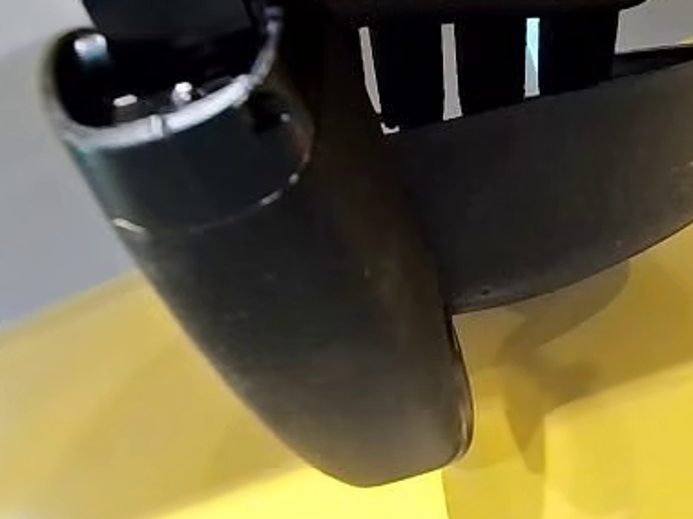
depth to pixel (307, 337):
6.4 cm
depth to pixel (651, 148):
7.6 cm
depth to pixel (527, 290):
7.8 cm
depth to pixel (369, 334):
6.6 cm
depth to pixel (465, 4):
7.0 cm
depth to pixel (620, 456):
10.4 cm
